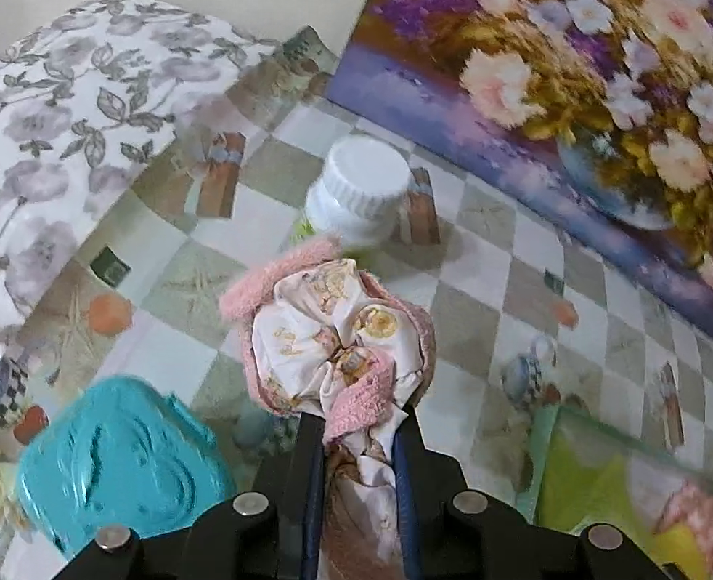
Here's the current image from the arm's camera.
Q1. whats closer to the camera point (x=364, y=317) or point (x=608, y=427)
A1. Point (x=364, y=317) is closest.

Q2. whats closer to the camera point (x=682, y=444) or point (x=441, y=429)
A2. Point (x=441, y=429) is closest.

Q3. So how far is point (x=507, y=117) from point (x=441, y=429)?
A3. About 296 mm.

Q4. Depth to point (x=557, y=142), please.
A4. The depth is 393 mm.

Q5. please estimate depth for point (x=629, y=242)
A5. It's about 432 mm away.

